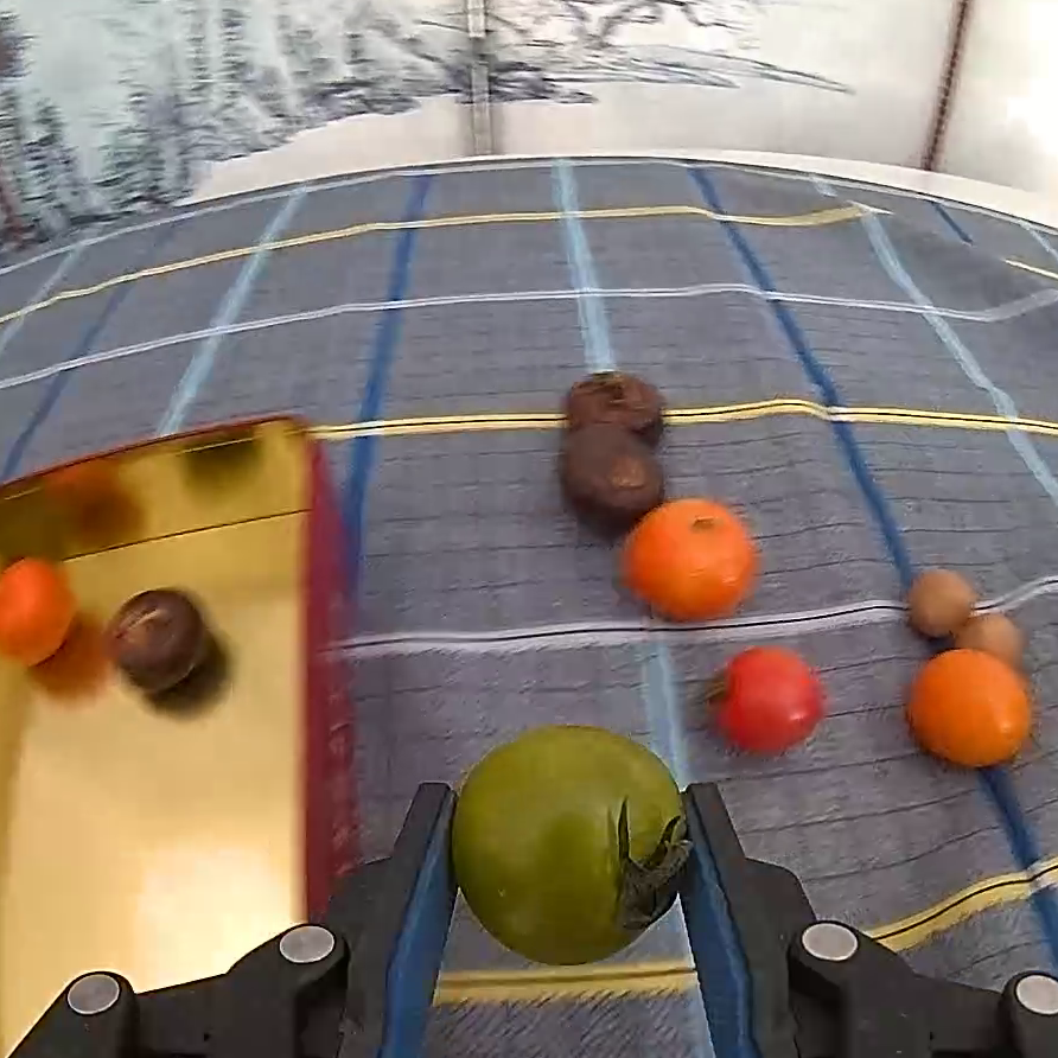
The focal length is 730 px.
To list the orange fruit located at (x=966, y=709) ahead of the dark brown fruit located at (x=610, y=478) when naming things across the image from one edge to the other, which edge, right or left, do you begin at? right
If you trim the photo inward from its left edge, which gets cut off first, the green fruit located at (x=571, y=832) or the orange fruit located at (x=966, y=709)? the green fruit
Scanning this photo from bottom to top, which of the orange fruit located at (x=966, y=709) or the dark brown fruit located at (x=610, y=478) do you reach last? the dark brown fruit
Which of the orange fruit located at (x=966, y=709) or the green fruit located at (x=571, y=832) could a straight wire from the camera reach only using the longer length? the orange fruit
